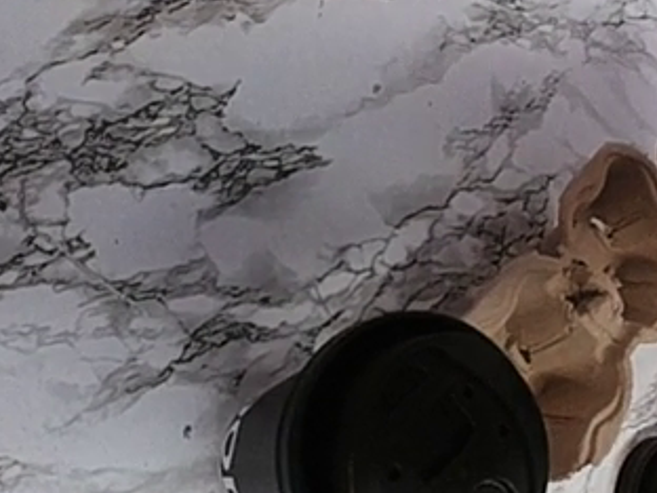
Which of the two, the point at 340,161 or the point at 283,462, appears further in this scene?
the point at 340,161

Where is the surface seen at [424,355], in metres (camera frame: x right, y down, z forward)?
(0.026, 0.030, 0.191)

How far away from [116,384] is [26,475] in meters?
0.051

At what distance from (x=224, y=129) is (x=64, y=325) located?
0.115 metres

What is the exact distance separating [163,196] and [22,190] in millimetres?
61

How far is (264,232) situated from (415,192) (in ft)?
0.289

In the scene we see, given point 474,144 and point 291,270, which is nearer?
point 291,270

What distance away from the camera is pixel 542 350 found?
0.352 m

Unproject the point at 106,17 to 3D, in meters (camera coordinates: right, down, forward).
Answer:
(-0.105, -0.107, 0.313)

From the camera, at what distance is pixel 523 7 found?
0.448 metres

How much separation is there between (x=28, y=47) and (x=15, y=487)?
0.607 ft

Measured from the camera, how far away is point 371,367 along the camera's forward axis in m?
0.184

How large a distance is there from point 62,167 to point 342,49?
16.0cm

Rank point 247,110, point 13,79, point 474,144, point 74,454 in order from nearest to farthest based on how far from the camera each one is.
point 74,454 → point 13,79 → point 247,110 → point 474,144

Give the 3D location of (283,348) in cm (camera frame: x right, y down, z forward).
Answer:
(-2.0, 4.4, 30.5)

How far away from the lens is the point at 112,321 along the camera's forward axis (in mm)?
277

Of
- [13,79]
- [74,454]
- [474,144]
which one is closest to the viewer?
[74,454]

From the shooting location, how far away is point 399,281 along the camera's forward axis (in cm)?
34.2

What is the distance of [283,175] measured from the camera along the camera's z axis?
33.0cm

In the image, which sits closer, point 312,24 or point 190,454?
point 190,454

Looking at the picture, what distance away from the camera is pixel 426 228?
0.358 m

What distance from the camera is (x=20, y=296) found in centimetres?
26.3

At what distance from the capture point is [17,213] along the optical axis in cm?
27.2
